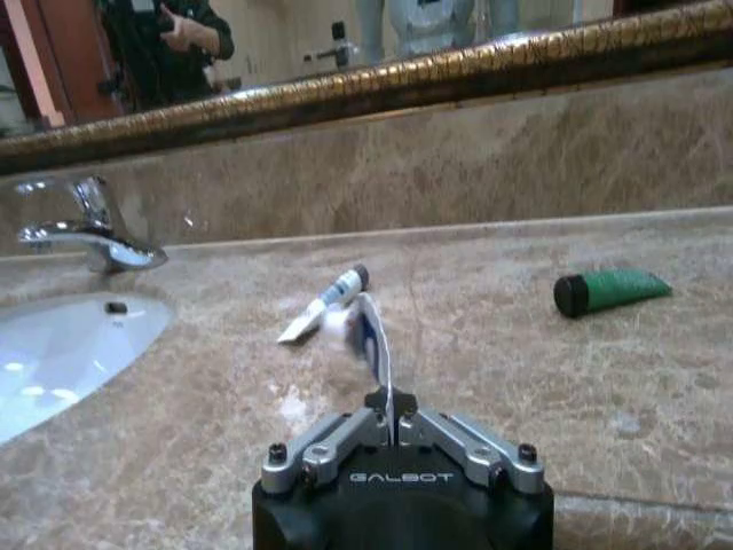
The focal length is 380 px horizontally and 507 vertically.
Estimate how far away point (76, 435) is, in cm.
29.2
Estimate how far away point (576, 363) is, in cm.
27.8
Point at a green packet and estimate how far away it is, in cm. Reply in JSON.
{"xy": [607, 291], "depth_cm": 31.6}
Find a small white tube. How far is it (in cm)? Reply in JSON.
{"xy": [325, 303], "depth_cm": 37.5}
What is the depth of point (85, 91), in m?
2.076
